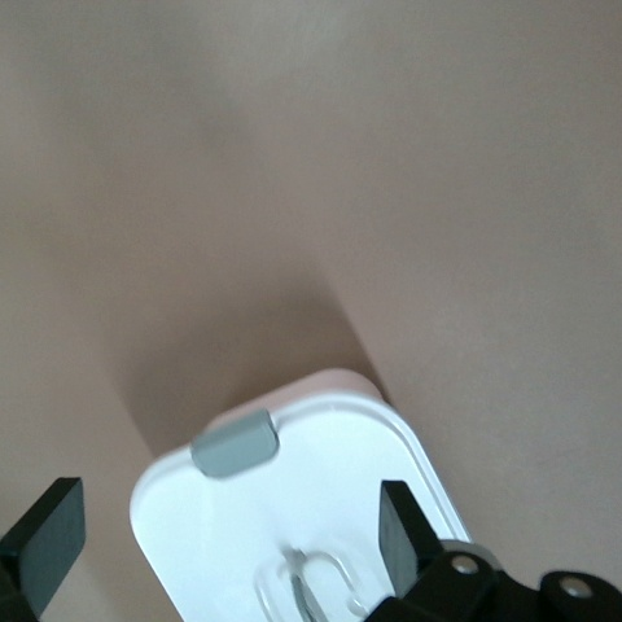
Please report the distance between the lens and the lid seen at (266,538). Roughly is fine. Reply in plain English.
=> The scene depth at the lid is 379 millimetres.
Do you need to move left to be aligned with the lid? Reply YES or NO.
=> NO.
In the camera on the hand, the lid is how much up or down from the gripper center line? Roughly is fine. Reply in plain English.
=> Measured in the wrist cam image, the lid's vertical distance from the end effector's aim line is 124 millimetres down.
